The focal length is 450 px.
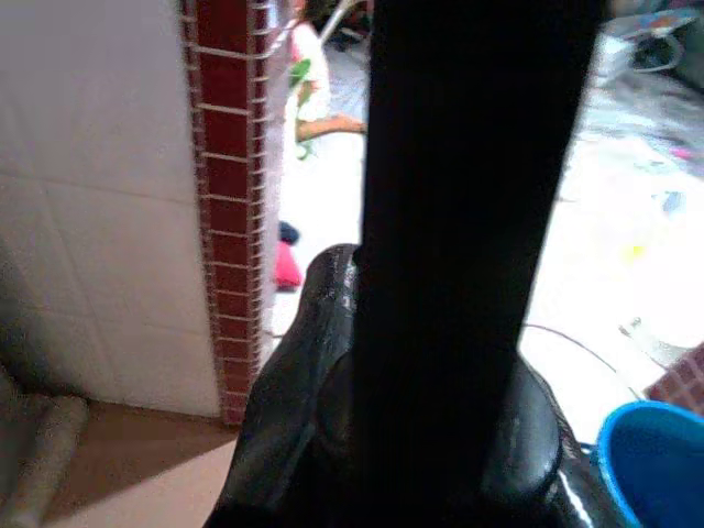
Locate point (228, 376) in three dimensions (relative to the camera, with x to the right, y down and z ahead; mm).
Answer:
(-204, 190, 739)

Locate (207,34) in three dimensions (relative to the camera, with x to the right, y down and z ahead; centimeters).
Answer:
(-12.4, -19.4, 38.3)

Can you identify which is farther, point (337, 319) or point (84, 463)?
point (84, 463)

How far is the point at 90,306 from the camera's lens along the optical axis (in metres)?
0.649

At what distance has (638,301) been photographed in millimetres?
1187

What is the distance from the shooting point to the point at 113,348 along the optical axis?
0.719 metres

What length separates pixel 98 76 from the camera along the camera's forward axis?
42.2 cm

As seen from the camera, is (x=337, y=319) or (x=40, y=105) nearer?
(x=337, y=319)

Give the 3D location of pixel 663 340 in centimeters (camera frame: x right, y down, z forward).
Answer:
(76.3, 19.4, 108.9)

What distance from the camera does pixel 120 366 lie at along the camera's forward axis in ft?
2.471

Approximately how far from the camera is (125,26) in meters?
0.390

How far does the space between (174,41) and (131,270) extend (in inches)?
12.34

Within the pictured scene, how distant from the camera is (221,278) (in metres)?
0.578

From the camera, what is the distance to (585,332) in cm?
117.0

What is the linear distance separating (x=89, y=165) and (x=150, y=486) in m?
0.561

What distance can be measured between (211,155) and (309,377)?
43.6cm

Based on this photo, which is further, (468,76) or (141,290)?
(141,290)

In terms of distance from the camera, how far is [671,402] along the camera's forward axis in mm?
960

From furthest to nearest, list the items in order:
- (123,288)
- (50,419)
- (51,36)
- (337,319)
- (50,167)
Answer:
(50,419), (123,288), (50,167), (51,36), (337,319)

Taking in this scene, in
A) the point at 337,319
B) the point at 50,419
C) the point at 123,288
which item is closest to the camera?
the point at 337,319

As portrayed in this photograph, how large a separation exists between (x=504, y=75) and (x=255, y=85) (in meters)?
0.402

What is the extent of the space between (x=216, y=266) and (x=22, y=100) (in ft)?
0.842

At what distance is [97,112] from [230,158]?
0.136 metres
